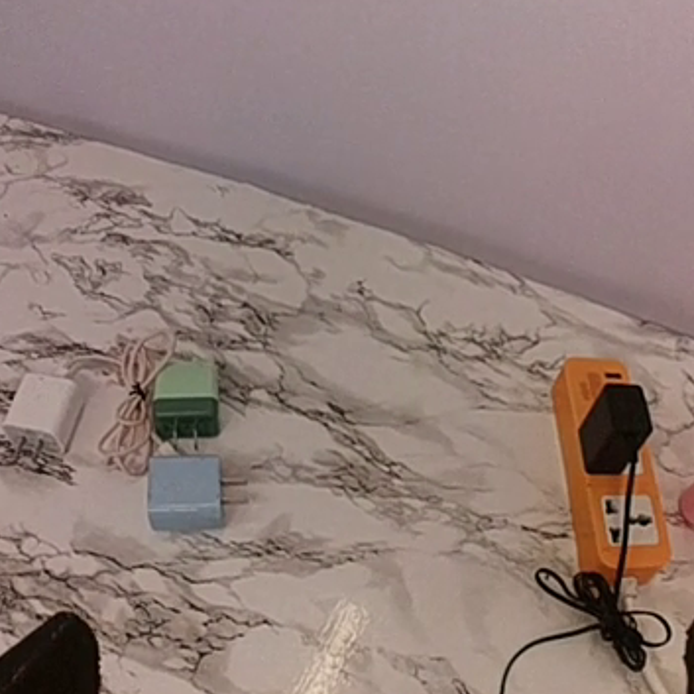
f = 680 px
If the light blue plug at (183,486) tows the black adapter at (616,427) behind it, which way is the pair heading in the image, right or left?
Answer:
left
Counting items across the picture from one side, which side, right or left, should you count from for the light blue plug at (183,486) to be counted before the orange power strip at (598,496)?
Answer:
left
